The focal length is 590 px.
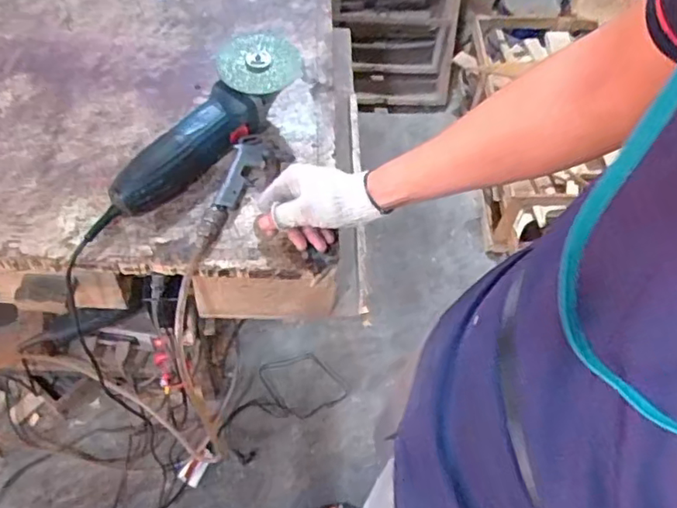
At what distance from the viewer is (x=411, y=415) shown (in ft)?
1.752

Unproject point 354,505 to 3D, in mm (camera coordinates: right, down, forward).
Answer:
(32, 513, 1212)

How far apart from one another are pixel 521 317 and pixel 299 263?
310 millimetres

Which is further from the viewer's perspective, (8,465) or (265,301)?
(8,465)

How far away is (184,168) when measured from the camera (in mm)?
662

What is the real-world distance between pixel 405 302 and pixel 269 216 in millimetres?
819

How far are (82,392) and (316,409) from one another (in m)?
0.496

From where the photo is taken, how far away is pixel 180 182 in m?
0.663

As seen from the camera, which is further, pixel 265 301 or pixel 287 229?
pixel 265 301

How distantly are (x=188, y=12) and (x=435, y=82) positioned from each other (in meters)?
1.023

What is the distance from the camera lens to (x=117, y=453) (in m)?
1.201

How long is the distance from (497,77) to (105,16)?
102.8 centimetres

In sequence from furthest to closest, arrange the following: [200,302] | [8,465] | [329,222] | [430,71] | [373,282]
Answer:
[430,71] → [373,282] → [8,465] → [200,302] → [329,222]

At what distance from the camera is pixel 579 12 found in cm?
159.9

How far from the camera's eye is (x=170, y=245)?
648 millimetres

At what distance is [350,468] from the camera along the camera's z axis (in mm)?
1272

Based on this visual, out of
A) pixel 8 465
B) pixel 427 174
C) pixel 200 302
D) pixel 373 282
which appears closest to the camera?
pixel 427 174

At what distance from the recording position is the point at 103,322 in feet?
3.463

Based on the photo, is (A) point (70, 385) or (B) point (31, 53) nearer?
(B) point (31, 53)

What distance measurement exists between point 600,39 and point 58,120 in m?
0.601

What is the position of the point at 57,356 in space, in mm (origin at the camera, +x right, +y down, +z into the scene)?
(-521, 190, 1074)

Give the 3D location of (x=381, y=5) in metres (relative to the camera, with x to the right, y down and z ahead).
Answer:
(0.123, -0.725, 1.743)

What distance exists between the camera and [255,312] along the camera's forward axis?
733 mm
